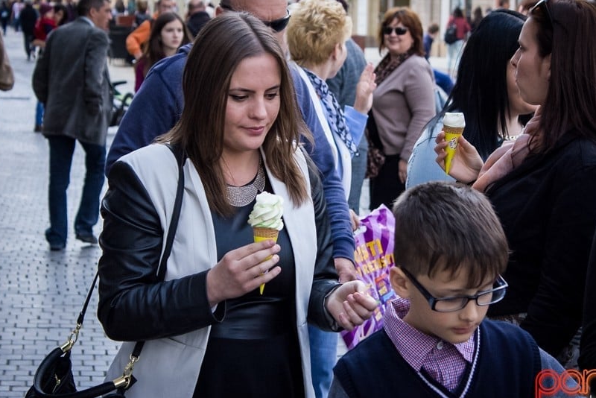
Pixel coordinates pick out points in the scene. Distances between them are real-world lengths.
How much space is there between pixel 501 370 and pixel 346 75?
4.62m

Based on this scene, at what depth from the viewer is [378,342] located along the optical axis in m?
2.32

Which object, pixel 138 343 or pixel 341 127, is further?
pixel 341 127

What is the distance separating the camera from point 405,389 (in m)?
2.25

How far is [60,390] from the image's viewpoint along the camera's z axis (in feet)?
9.16

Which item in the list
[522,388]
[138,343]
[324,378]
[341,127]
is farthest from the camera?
[341,127]

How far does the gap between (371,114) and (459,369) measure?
16.0ft

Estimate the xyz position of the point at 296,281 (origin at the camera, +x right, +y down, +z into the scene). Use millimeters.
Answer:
(-3, 222, 2785)

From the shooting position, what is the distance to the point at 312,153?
3793mm

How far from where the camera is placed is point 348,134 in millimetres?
4649

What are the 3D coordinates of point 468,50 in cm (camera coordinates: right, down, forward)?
(65, -56, 391)

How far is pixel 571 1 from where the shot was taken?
119 inches

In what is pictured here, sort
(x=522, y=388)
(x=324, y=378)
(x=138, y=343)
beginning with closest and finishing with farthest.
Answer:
(x=522, y=388)
(x=138, y=343)
(x=324, y=378)

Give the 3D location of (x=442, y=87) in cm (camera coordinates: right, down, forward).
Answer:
(117, -90, 833)

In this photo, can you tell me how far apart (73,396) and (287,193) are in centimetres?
79

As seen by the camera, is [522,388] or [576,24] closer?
[522,388]

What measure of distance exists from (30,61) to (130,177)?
33.4m

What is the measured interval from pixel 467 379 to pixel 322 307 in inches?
25.4

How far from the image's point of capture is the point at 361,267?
413cm

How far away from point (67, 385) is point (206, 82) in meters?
0.91

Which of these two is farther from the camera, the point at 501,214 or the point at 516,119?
the point at 516,119

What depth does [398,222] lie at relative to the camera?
7.73 ft

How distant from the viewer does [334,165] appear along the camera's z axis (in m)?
3.91
